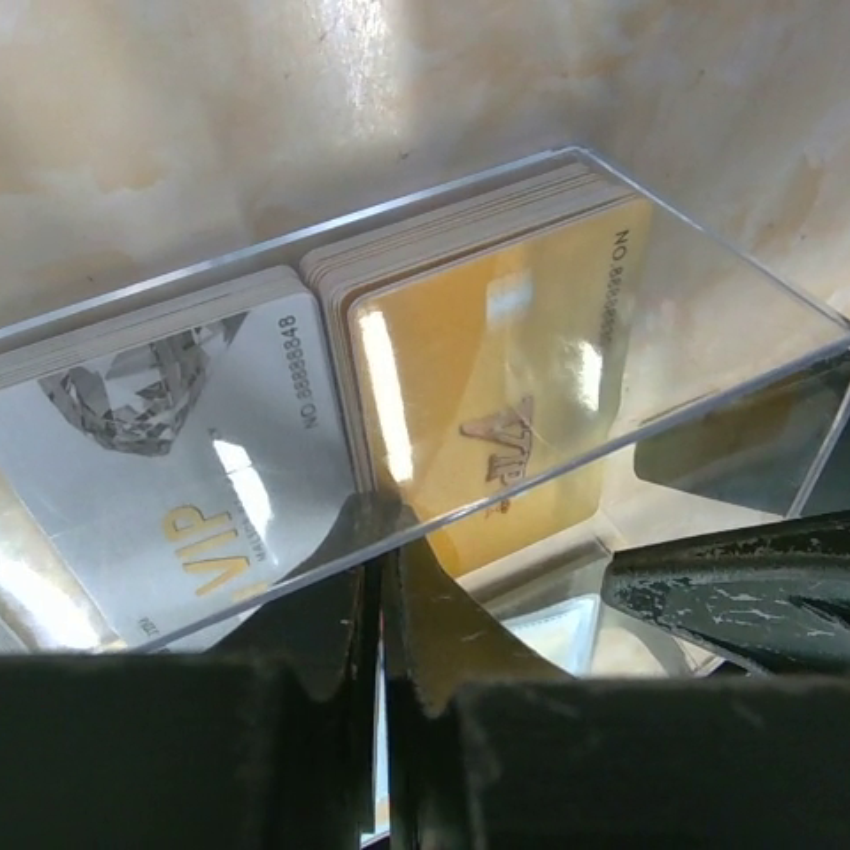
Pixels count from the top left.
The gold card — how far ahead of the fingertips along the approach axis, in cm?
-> 1.1 cm
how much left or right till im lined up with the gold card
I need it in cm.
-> 1.8 cm right
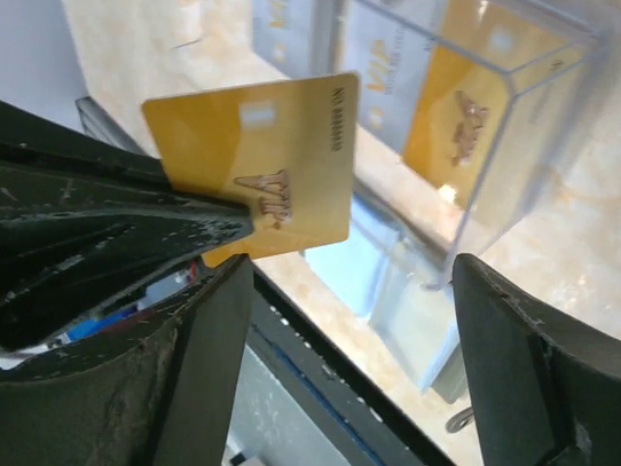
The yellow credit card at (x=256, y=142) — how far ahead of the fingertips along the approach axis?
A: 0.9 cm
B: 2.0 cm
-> B
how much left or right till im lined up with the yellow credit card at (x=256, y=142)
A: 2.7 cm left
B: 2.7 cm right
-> A
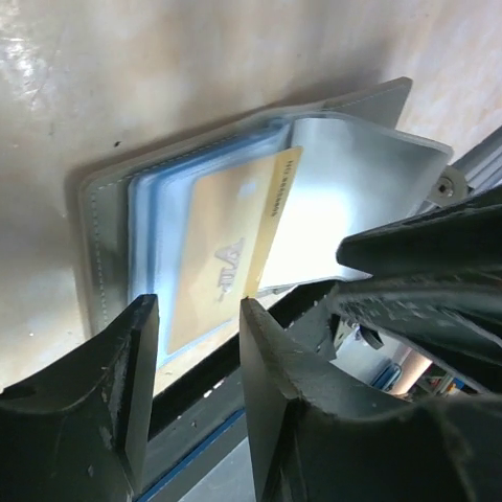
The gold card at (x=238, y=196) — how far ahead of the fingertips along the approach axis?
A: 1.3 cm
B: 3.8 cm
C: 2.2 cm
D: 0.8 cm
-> B
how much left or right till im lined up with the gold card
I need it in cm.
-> 1.5 cm right
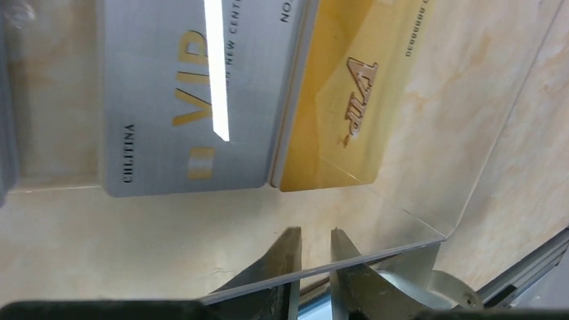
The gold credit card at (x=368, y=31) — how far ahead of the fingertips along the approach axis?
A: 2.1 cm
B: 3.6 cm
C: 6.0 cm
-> C
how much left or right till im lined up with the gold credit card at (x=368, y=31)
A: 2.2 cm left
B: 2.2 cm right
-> B
